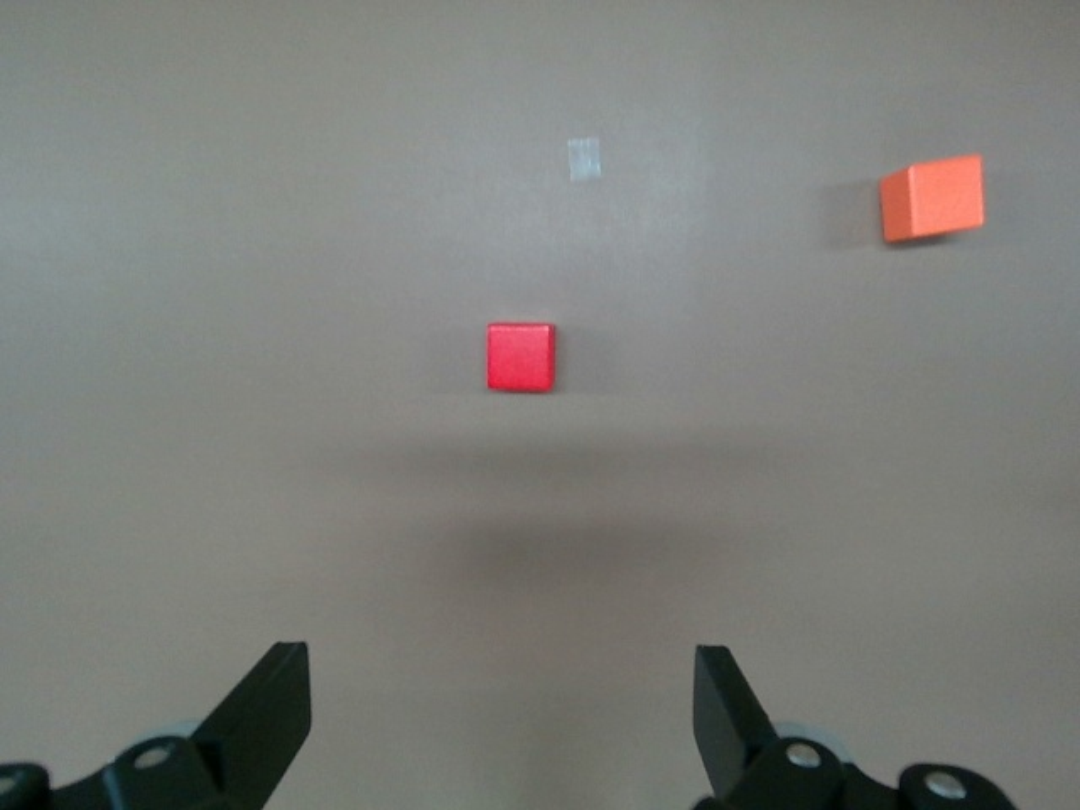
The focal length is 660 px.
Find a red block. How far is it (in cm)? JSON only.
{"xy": [520, 358], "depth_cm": 49.6}
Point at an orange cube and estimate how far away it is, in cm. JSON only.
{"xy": [932, 201], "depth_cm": 46.3}
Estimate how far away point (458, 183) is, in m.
0.524
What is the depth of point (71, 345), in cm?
56.5
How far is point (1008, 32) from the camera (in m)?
0.484
